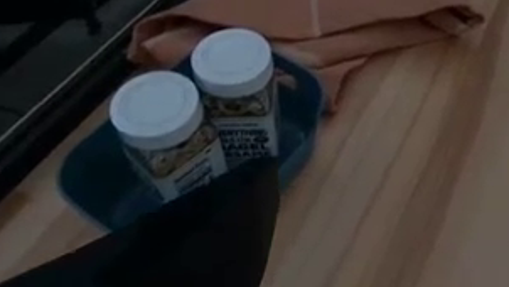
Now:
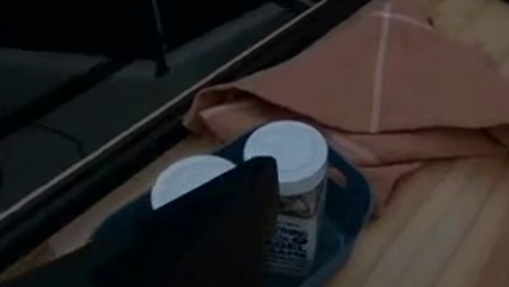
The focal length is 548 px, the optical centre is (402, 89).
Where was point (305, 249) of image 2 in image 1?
[268, 147]
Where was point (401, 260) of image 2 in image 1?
[361, 147]
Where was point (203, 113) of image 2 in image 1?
[145, 44]
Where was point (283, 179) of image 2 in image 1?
[233, 81]
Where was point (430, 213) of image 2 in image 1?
[381, 102]
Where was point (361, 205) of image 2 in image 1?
[314, 103]
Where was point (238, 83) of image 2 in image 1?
[175, 9]
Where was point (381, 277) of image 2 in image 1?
[345, 164]
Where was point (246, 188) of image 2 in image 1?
on the gripper
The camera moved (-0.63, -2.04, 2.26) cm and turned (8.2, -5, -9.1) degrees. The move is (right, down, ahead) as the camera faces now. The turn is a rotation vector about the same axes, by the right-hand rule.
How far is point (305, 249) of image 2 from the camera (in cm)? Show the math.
In image 1: (268, 147)
Lens distortion: small
With the camera's turn undone = (268, 147) rotated by (-8.2, 5, 9.1) degrees = (301, 207)
Shift in y = 207 − 249 = -42 px
Pixels from centre = 207 − 89 = 118 px
Depth = (focal length × move down − pixels from centre × move ahead) / shift = (548 × (-2.04) − 118 × 2.26) / (-42) = (-1117.92 − 266.68) / (-42) = -1384.6 / (-42) = 33.0 cm
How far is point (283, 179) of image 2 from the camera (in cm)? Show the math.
In image 1: (233, 81)
Lens distortion: small
With the camera's turn undone = (233, 81) rotated by (-8.2, 5, 9.1) degrees = (280, 136)
Shift in y = 136 − 179 = -43 px
Pixels from centre = 136 − 89 = 47 px
Depth = (focal length × move down − pixels from centre × move ahead) / shift = (548 × (-2.04) − 47 × 2.26) / (-43) = (-1117.92 − 106.22) / (-43) = -1224.14 / (-43) = 28.5 cm
